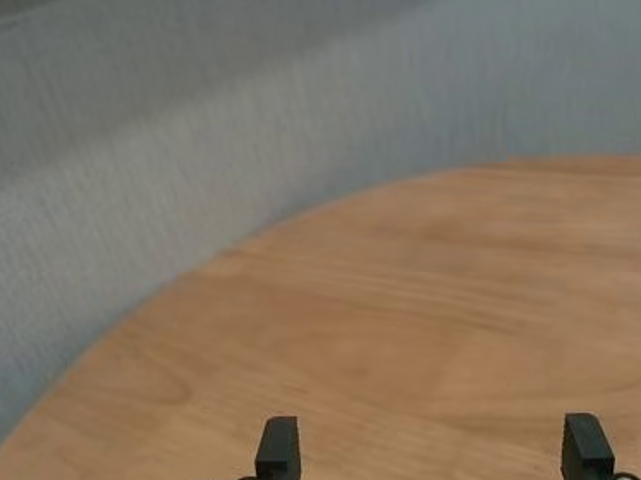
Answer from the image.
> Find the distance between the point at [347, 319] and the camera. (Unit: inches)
Roughly 17.0 inches from the viewpoint.
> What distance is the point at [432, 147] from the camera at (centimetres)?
68.5 centimetres from the camera.
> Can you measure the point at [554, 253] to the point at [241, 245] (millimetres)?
That's roughly 248 millimetres.
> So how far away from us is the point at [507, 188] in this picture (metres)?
It's about 0.524 metres away.
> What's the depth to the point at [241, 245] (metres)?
About 0.554 metres.
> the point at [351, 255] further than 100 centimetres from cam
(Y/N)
N
